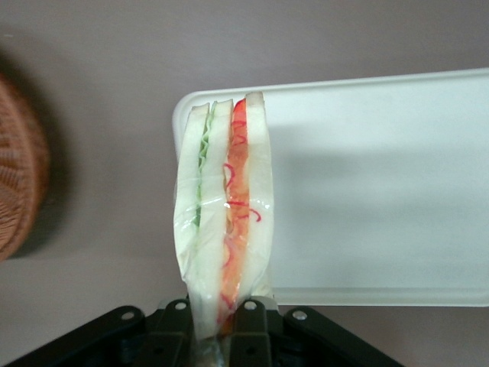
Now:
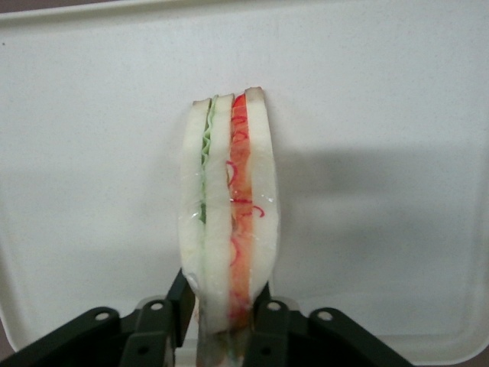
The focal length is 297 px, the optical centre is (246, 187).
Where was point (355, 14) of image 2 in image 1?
[442, 91]
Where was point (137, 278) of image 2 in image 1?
[283, 247]
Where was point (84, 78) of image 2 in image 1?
[269, 123]
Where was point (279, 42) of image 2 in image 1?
[393, 106]
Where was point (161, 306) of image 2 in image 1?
on the gripper
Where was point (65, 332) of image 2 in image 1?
on the gripper
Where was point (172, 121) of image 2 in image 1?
[321, 149]
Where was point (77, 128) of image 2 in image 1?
hidden
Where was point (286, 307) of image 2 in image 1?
on the gripper
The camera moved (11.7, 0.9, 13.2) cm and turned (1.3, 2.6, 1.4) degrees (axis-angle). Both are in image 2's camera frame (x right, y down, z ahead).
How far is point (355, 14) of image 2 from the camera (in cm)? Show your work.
Same point in image 1: (442, 91)
Lens distortion: small
Corrected for the turn = (442, 91) rotated by (-1.3, -2.6, -1.4) degrees = (420, 97)
Disparity in y = 97 − 14 = 83 px
Pixels from centre = 97 − 187 = -90 px
Depth = (focal length × move down − pixels from centre × move ahead) / disparity = (297 × 0.9 − (-90) × 13.2) / 83 = (267.3 − (-1188)) / 83 = 1455.3 / 83 = 17.5 cm
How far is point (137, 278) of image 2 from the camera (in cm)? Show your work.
Same point in image 1: (283, 247)
Lens distortion: small
Corrected for the turn = (283, 247) rotated by (-1.3, -2.6, -1.4) degrees = (271, 253)
Disparity in x = 271 − 137 = 134 px
Pixels from centre = 271 − 246 = 25 px
Depth = (focal length × move right − pixels from centre × move ahead) / disparity = (297 × 11.7 − 25 × 13.2) / 134 = (3474.9 − 330) / 134 = 3144.9 / 134 = 23.5 cm
